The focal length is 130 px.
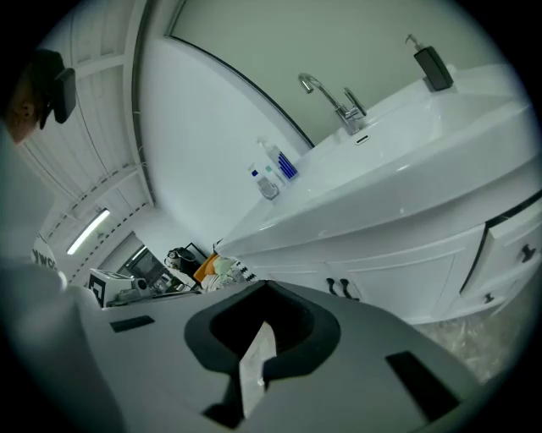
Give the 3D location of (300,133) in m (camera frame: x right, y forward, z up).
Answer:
(0.178, 0.651, 0.484)

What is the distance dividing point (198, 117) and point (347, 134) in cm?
90.6

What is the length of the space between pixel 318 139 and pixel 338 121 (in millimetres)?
149

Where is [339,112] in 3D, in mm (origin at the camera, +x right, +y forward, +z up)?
(237, 331, 354)

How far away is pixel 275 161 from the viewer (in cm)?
53.7

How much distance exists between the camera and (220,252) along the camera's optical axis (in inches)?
16.11

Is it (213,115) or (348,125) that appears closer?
(348,125)

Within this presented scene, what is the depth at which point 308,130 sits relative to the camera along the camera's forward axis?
63.1 cm

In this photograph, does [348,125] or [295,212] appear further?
[348,125]

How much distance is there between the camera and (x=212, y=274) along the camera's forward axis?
1653 millimetres

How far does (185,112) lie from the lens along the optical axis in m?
0.686

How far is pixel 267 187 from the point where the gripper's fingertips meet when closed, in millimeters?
425

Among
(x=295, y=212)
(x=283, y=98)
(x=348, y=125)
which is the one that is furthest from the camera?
(x=283, y=98)

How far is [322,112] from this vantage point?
534 millimetres

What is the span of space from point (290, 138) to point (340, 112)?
0.292 meters

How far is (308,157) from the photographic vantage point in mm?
529

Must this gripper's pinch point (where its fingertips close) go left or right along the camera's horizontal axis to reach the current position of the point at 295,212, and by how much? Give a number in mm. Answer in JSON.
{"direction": "right", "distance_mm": 39}

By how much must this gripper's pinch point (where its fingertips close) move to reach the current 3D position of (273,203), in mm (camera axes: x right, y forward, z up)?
(24, 365, 103)

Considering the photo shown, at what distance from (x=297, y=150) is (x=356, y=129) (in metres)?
0.294

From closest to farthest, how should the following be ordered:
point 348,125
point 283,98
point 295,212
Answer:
point 295,212, point 348,125, point 283,98

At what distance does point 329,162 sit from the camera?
1.260ft

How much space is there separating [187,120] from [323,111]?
94.0 cm

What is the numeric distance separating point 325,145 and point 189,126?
978 millimetres

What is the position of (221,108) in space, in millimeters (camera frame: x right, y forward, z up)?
(-272, 573, 617)

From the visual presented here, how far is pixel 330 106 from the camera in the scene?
0.494 m
